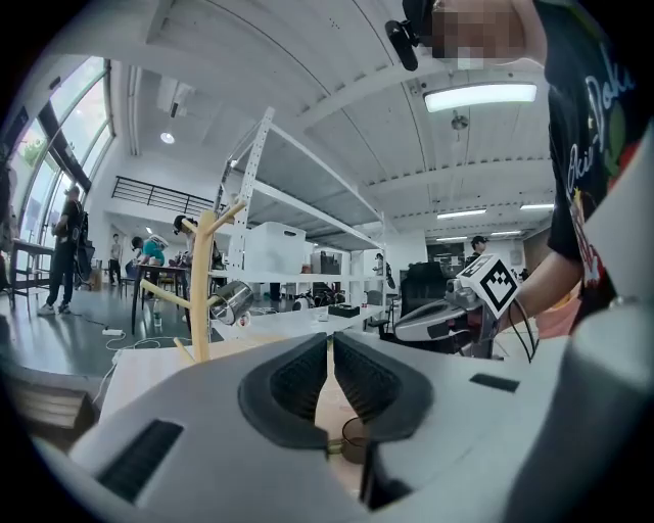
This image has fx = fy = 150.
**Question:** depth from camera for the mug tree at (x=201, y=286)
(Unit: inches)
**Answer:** 6.1 in

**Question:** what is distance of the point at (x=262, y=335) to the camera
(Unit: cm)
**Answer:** 56.6 cm

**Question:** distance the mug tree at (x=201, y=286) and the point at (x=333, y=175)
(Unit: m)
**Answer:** 1.240 m

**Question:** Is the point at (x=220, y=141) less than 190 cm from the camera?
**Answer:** No

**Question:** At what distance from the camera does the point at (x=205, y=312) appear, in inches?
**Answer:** 6.2 in

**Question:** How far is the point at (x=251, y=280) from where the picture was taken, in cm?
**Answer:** 60.5 cm

